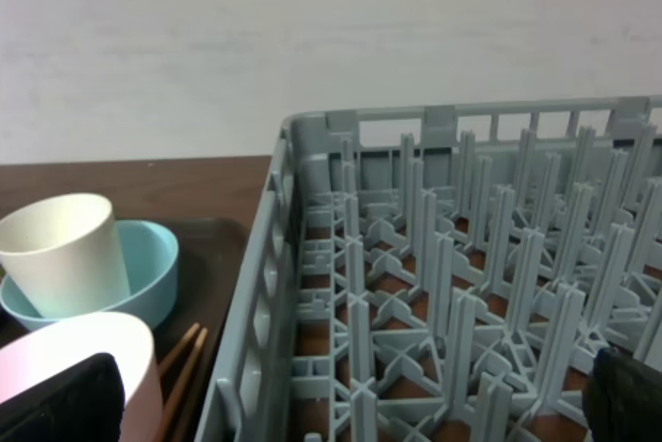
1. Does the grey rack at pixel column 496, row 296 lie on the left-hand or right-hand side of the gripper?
Right
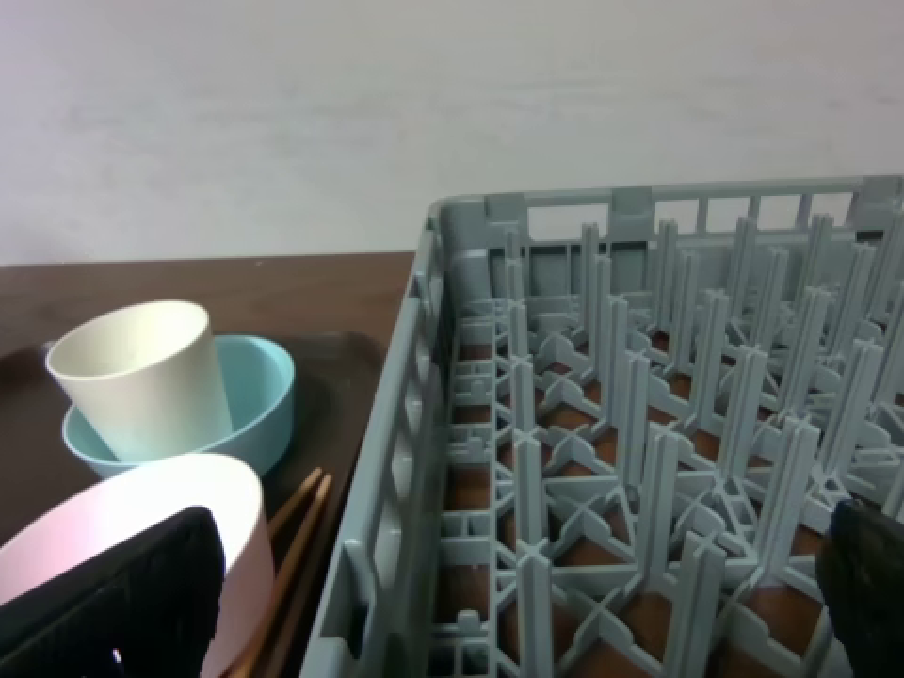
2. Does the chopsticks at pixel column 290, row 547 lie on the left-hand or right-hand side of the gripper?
Left
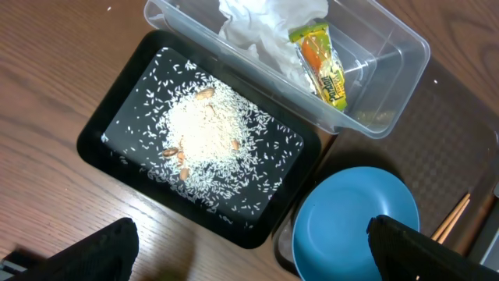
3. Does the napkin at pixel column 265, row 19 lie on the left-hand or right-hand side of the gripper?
Right
